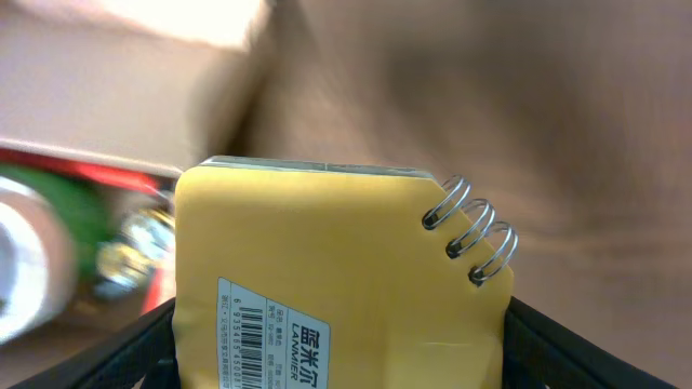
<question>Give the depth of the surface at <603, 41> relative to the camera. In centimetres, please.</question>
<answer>28.4 centimetres</answer>
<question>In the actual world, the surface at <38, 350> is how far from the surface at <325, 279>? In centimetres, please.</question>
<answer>32.7 centimetres</answer>
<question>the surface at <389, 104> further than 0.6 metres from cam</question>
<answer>no</answer>
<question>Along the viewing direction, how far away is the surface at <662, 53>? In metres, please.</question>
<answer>0.285 metres</answer>
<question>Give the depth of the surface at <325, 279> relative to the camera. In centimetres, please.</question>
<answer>7.7 centimetres</answer>
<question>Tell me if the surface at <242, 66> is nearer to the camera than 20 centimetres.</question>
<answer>no</answer>
